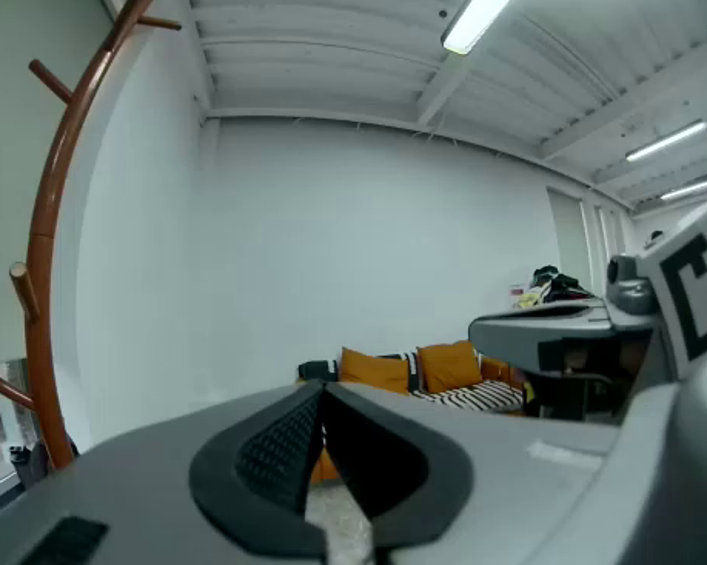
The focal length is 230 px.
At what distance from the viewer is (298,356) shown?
174.2cm

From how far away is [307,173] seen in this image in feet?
5.909

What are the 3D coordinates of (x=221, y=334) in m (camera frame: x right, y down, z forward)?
(-0.990, 0.415, 1.574)

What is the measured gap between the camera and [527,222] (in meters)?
2.450

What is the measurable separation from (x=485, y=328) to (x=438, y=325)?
2.050 m

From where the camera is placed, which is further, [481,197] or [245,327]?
[481,197]

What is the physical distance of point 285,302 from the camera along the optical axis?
172.7 centimetres

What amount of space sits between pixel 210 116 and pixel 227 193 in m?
0.756

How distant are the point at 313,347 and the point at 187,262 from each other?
3.834 ft

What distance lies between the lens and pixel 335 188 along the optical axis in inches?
73.28

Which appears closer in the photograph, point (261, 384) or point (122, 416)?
point (122, 416)

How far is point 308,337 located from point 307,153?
1.556 metres

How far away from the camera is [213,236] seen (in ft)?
5.159

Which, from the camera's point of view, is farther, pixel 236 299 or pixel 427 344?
pixel 427 344

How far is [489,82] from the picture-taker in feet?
5.037

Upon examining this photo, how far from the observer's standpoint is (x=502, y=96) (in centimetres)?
167.8

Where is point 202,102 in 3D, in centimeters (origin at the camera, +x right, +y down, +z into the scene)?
(-116.2, -145.5, 130.9)

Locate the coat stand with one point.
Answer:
(46, 211)
